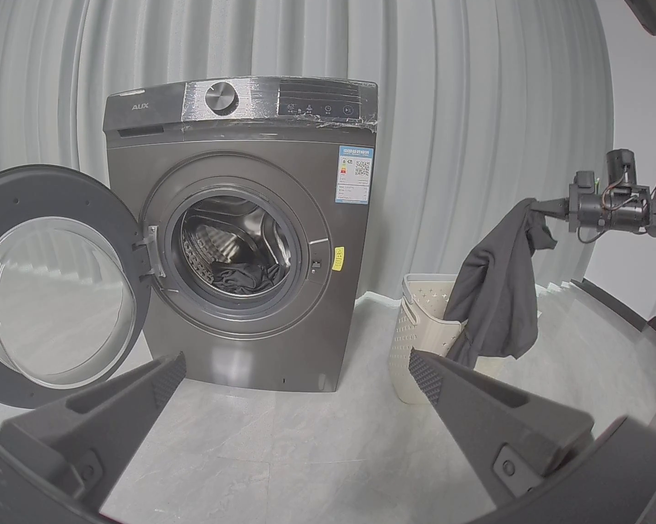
Would point x=461, y=327 be more than 20 cm from the camera in this shot?
1) No
2) Yes
2) Yes
By what amount is point x=453, y=119 deeper than point x=344, y=155?
1) 25.8 cm
2) 46.8 cm
2) 46.8 cm
how far between point x=418, y=262 and point x=257, y=61
1) 170.0 cm
2) 119.7 cm
3) 241.5 cm
4) 343.1 cm
2) 119.7 cm
Does point x=257, y=61 or point x=434, y=176 sit farther from the camera?
1) point x=434, y=176
2) point x=257, y=61
1) point x=434, y=176
Depth-wise, point x=262, y=429 or point x=418, y=262: which comes first?
1) point x=418, y=262
2) point x=262, y=429
2) point x=262, y=429
How far does point x=453, y=119 sit from point x=344, y=155?
1) 15.3 cm
2) 26.8 cm
3) 47.0 cm
4) 82.5 cm
4) 82.5 cm
how far away is point x=461, y=327 from point x=434, y=176
1) 73.6 cm
2) 282.3 cm
3) 144.1 cm
4) 553.1 cm
1) 73.6 cm
